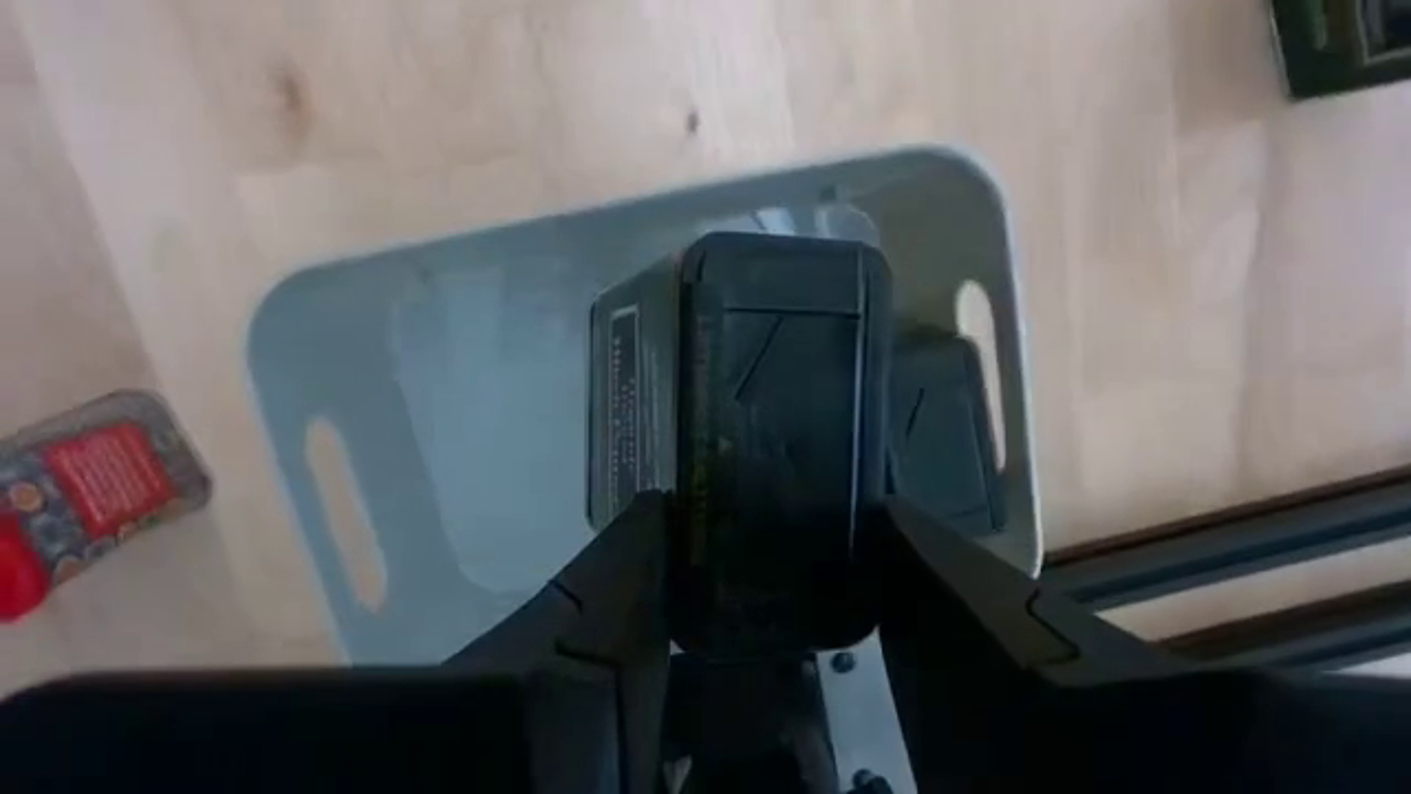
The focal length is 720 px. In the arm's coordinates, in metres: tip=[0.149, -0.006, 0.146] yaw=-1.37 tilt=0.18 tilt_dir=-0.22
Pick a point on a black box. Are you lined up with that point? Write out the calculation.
Black box: at (785, 420)
Spot straight below the gripper: (779, 518)
Offset right in the picture ≈ -0.002 m
Offset up in the picture ≈ 0.018 m
Picture right, in the arm's axes = (cos(yaw), sin(yaw)) = (cos(-1.37), sin(-1.37)) = (0.199, -0.980)
Picture up, in the arm's axes = (-sin(yaw), cos(yaw)) = (0.980, 0.199)
Move = offset right × picture right + offset up × picture up = -0.002 × (0.199, -0.980) + 0.018 × (0.980, 0.199) = (0.017, 0.006) m
Goal = tip + move = (0.149, -0.006) + (0.017, 0.006) = (0.166, 0.000) m
Distance to move = √(0.017² + 0.006²) = 0.018 m
Lined up (within 0.02 m)? 0.018 < 0.02, so yes
